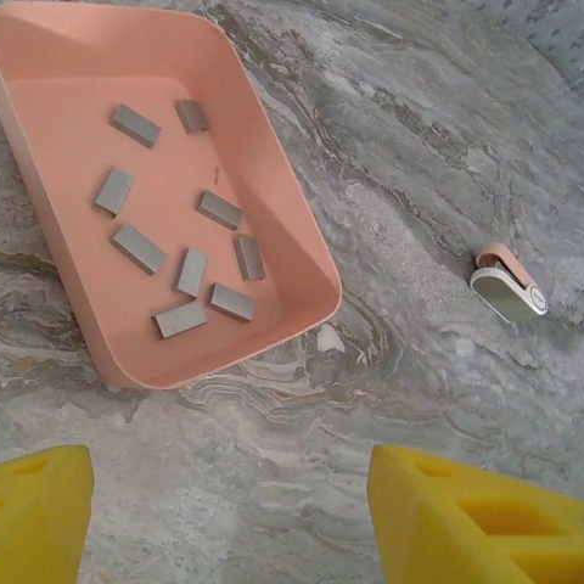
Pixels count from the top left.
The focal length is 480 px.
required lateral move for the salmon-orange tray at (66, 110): left
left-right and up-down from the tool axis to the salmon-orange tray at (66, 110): left: 8.6 cm, up: 5.1 cm
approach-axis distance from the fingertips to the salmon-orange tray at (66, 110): 19.7 cm
